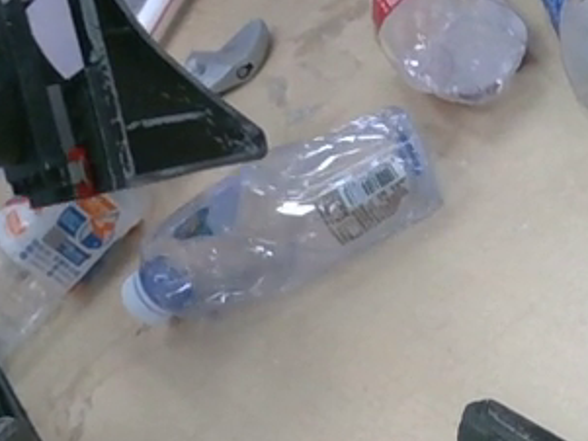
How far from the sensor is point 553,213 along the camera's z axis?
412 mm

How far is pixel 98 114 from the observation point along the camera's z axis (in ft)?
1.16

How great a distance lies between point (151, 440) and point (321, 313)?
118 mm

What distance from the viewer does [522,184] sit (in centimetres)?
43.9

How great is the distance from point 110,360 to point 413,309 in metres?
0.22

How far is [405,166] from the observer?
18.14 inches

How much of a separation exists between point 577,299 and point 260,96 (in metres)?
0.35

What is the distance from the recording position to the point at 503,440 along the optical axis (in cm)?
11.8

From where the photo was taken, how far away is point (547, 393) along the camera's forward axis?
342mm

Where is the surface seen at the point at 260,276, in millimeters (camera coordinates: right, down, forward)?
(-20, 33, 493)

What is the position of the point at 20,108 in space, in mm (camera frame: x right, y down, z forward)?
(-117, -47, 360)

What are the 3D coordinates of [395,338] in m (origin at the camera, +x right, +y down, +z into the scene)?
(0.048, 0.058, 0.410)

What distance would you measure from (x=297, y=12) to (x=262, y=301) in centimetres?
30.0

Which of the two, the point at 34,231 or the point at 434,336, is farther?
the point at 34,231

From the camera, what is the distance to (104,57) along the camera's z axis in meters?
0.35

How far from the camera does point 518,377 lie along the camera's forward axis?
356 mm

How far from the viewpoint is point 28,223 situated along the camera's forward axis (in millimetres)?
546

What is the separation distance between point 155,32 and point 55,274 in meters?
0.31

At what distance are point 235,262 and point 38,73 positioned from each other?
178mm
